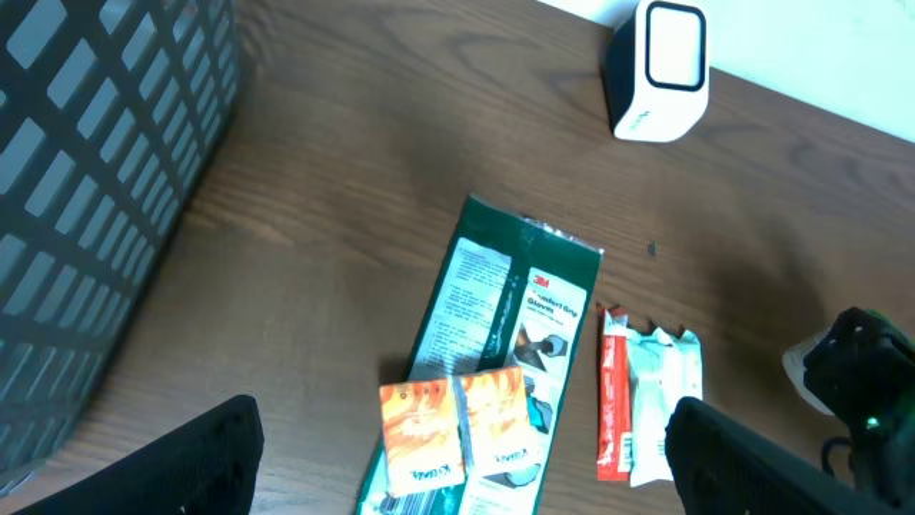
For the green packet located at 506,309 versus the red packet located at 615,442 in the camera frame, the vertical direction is up.
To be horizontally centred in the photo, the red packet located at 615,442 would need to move left.
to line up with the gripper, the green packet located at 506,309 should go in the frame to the left.
